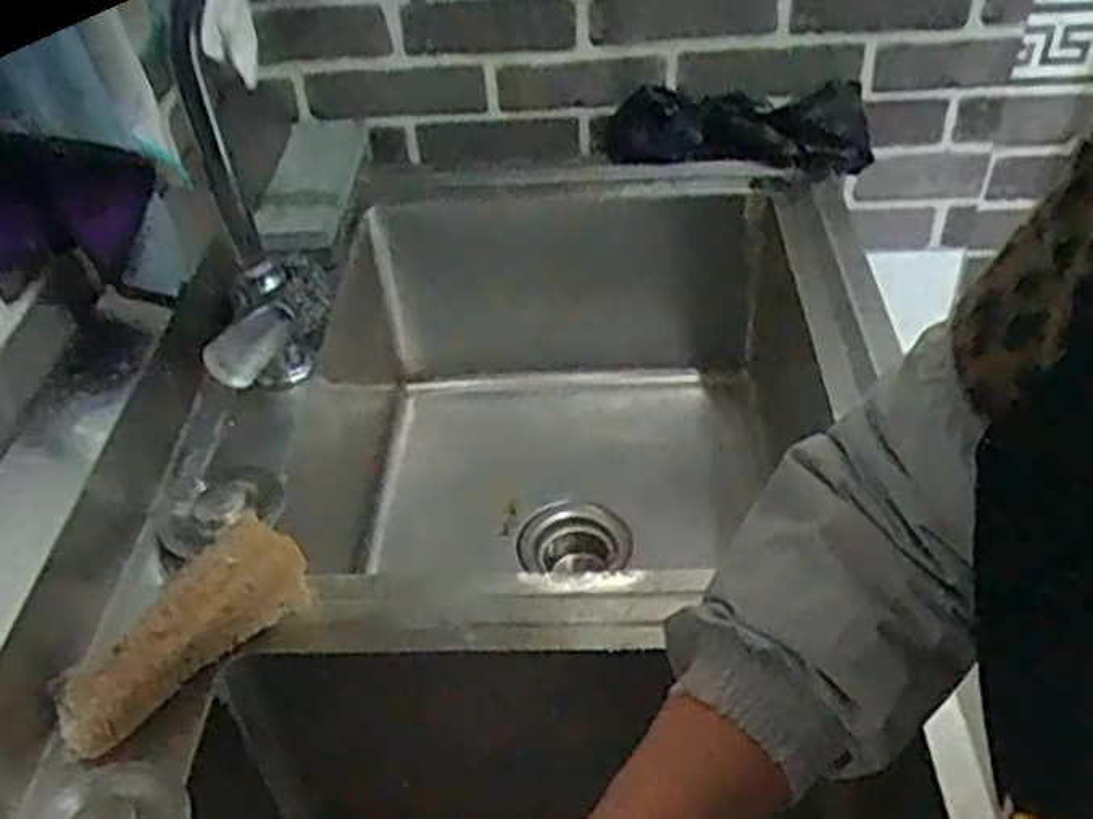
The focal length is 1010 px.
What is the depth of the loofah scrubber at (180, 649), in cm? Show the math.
Edge pixels: (58, 724), (298, 546)
Real size ≈ 17.9 cm
Size in pixels = √((298 − 58)² + (724 − 546)²) = 299 px
Depth = focal length × real size ÷ size in pixels = 1010 × 17.9 ÷ 299 = 60.5 cm
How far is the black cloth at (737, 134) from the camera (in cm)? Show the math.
Edge pixels: (599, 136), (868, 128)
Real size ≈ 28.5 cm
Size in pixels = √((868 − 599)² + (136 − 128)²) = 269 px
Depth = focal length × real size ÷ size in pixels = 1010 × 28.5 ÷ 269 = 107.0 cm
